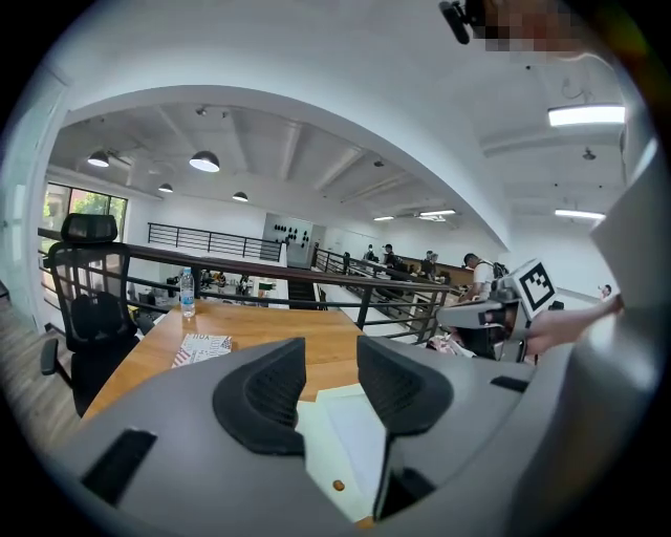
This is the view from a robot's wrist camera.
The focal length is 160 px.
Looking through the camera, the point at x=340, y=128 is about 104 cm away.
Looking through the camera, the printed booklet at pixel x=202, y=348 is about 39 cm away.
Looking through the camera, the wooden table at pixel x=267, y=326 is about 71 cm away.
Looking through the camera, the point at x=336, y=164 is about 423 cm away.
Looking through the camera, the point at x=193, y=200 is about 477 cm away.
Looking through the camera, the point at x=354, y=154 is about 339 cm away.
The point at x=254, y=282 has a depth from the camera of 648 cm.
